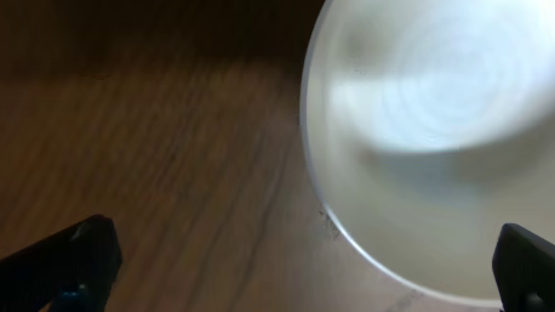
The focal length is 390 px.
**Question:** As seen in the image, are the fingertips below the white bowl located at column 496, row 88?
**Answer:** yes

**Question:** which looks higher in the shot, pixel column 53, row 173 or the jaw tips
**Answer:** pixel column 53, row 173

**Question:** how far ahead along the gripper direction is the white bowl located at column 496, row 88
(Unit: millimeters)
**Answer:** 66

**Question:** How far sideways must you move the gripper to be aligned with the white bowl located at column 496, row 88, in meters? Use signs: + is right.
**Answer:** 0.073

